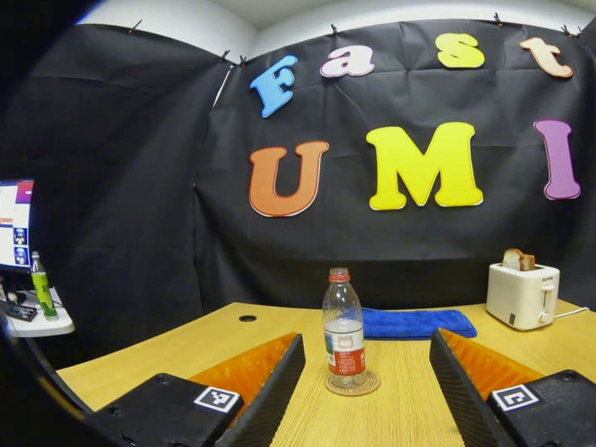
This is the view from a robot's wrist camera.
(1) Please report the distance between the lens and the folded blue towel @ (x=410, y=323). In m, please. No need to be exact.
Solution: Looks like 0.49 m.
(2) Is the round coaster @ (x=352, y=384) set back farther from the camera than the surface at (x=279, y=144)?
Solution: no
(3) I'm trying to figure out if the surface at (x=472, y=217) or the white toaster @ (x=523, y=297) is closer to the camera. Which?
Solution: Closer: the white toaster @ (x=523, y=297)
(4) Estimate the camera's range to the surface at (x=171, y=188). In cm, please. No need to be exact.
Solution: 91 cm from the camera.
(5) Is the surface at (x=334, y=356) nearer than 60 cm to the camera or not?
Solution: yes
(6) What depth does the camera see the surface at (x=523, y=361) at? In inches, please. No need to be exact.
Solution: Looks like 9 in.
